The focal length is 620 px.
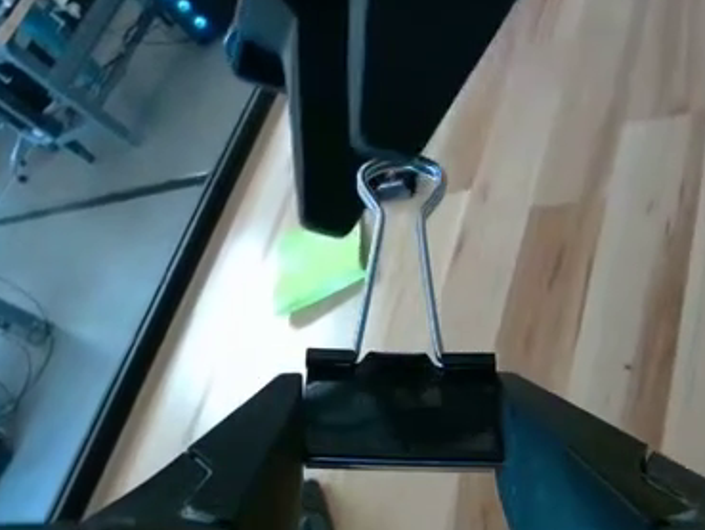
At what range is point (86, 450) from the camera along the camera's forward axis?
485 mm

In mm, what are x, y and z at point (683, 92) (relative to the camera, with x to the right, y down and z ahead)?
(174, -90, 329)

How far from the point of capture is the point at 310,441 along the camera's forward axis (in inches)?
3.89

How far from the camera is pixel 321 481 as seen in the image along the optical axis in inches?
13.47

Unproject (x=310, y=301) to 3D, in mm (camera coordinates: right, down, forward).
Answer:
(-29, 26, 432)

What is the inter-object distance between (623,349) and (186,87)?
11.834 ft

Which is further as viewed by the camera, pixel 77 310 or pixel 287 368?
pixel 77 310

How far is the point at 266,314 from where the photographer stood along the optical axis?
0.46 m

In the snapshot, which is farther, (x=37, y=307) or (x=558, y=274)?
(x=37, y=307)

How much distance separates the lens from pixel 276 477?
7.4cm

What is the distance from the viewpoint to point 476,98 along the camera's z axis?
1.433 ft

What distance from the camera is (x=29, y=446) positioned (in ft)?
8.39

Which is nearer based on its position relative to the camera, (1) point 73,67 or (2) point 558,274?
(2) point 558,274

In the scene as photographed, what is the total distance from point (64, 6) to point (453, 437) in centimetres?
381.0

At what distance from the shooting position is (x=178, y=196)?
2.88 metres

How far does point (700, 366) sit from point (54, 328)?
10.548 feet

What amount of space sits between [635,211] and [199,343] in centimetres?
33.5

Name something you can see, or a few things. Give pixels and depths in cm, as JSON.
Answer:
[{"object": "black binder clip", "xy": [402, 414], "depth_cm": 10.1}]
